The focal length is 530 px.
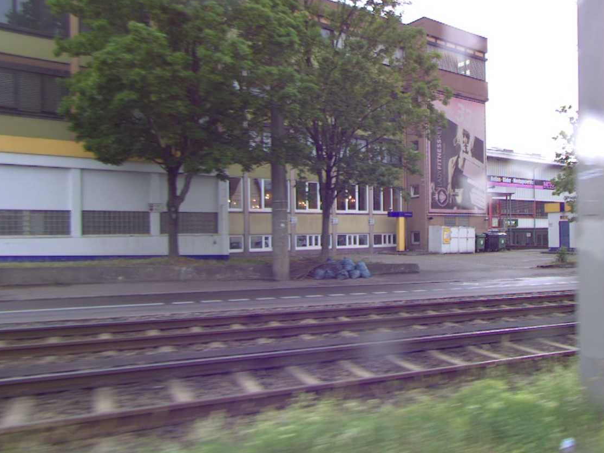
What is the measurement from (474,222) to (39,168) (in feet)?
95.7

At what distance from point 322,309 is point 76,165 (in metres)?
17.1

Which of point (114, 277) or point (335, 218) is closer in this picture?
point (114, 277)

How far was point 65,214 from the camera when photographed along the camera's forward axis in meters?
23.6

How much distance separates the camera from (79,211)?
2385cm

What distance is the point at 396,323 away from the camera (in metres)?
8.79

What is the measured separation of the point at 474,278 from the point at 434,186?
757 inches

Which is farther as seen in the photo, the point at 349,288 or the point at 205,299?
the point at 349,288

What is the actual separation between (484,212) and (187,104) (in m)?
28.5

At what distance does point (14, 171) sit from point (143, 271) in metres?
7.68

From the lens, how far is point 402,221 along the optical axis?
3875cm

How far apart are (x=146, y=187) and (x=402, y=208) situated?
18.9 m

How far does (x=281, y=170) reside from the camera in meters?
20.0

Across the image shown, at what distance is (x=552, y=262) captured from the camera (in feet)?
84.8

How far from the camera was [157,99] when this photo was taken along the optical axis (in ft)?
53.4

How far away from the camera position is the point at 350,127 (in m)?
21.6

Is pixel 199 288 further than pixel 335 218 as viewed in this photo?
No

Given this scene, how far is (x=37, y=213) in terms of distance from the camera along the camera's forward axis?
2316cm

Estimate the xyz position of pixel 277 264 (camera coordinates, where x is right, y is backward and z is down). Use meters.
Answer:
(-0.83, -19.84, 1.34)

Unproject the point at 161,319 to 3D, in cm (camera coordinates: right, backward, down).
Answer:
(-221, -900, 144)

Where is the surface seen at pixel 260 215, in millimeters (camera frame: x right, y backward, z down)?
(-2416, -32816, -617)

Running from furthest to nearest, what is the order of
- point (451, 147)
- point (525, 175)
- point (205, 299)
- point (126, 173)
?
point (525, 175)
point (451, 147)
point (126, 173)
point (205, 299)

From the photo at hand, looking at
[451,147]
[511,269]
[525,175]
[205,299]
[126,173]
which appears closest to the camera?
[205,299]
